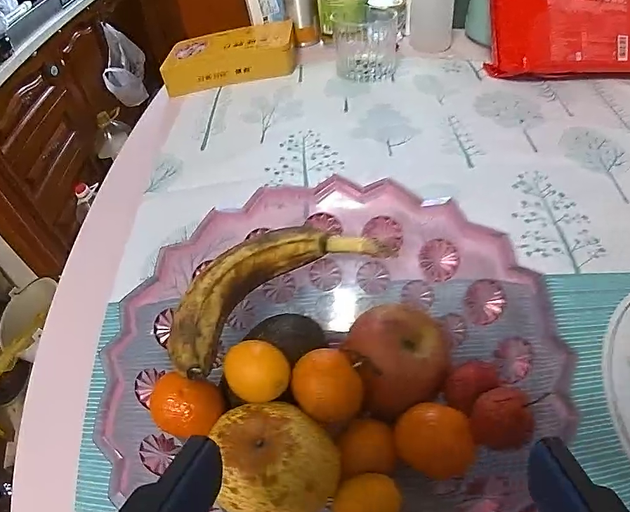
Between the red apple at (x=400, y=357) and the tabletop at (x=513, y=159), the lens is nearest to the red apple.
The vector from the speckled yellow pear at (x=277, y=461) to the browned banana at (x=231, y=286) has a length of 113 mm.
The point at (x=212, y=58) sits 540 mm from the camera.
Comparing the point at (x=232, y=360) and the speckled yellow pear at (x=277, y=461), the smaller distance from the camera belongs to the speckled yellow pear at (x=277, y=461).
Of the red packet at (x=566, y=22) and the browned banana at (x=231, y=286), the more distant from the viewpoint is the red packet.
